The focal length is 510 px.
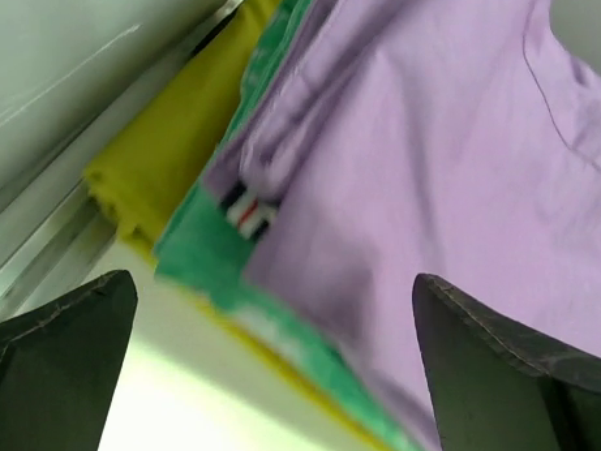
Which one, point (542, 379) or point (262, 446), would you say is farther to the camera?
point (262, 446)

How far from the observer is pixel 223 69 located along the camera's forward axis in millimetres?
309

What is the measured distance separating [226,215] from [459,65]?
96 mm

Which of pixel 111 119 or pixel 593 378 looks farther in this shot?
pixel 111 119

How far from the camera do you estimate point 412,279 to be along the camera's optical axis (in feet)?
0.578

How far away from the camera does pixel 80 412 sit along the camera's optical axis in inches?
4.40

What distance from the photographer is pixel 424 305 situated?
138 mm

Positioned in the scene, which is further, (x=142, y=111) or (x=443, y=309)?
(x=142, y=111)

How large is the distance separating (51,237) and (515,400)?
247 mm

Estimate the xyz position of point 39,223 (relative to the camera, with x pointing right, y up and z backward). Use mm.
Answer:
(-135, 1, -262)

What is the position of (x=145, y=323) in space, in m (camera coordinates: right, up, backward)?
(-0.083, -0.053, -0.273)

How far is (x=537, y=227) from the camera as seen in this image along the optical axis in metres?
0.285

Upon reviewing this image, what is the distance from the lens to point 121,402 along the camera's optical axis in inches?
10.08

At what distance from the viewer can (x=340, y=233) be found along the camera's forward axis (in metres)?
0.156

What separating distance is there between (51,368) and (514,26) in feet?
0.620

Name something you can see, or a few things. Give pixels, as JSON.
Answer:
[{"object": "trousers", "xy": [456, 159]}]

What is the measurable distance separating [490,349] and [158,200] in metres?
0.200

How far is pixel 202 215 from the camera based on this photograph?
0.628 ft
